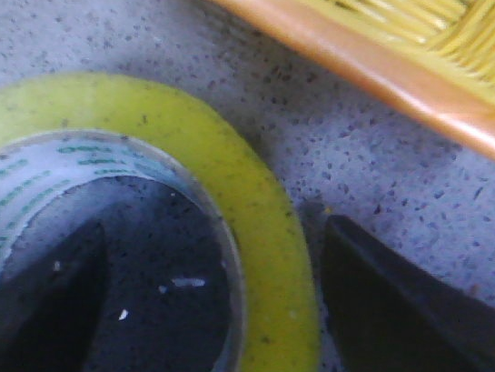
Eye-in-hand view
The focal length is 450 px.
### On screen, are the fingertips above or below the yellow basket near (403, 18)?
below

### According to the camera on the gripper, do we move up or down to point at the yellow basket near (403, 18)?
up

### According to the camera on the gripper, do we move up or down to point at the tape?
up

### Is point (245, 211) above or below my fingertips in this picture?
above

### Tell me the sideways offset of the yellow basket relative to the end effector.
62 millimetres right

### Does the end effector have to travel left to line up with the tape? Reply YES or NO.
YES

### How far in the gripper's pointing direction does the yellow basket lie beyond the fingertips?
~52 millimetres

